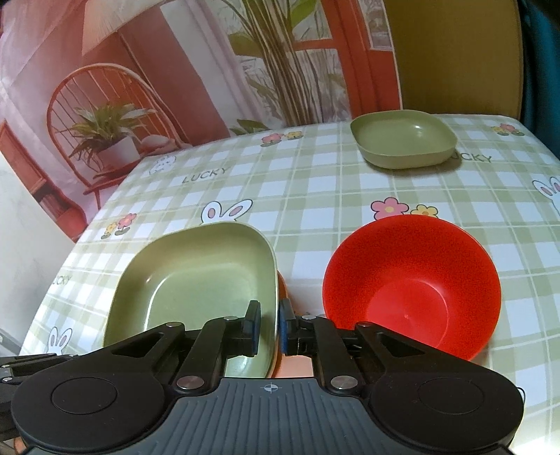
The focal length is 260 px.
### How far off is the spot at (423, 315) from whoever took this picture?
16.8 centimetres

### Tell me the distance between the camera and the spot at (235, 64).
43.3 centimetres

### Estimate depth: the spot at (224, 328).
8.9 centimetres

